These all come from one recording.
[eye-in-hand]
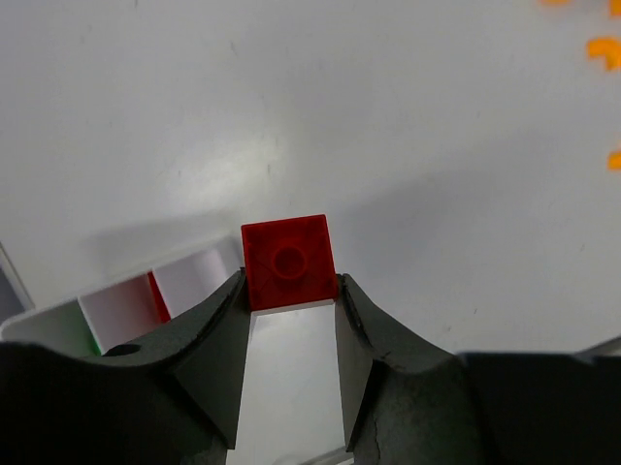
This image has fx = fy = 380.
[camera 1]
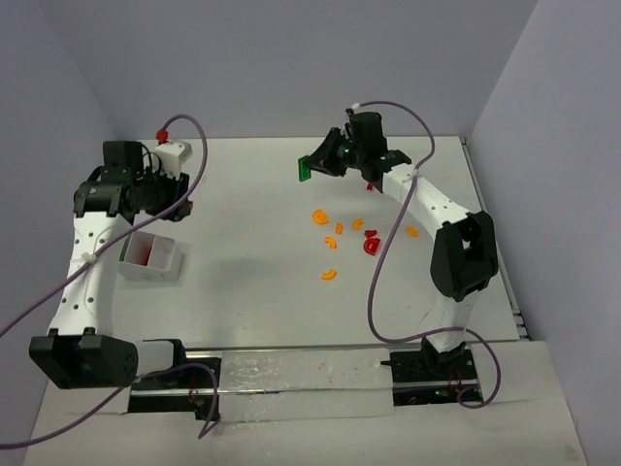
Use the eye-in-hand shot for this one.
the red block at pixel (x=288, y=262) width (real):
3.1 centimeters
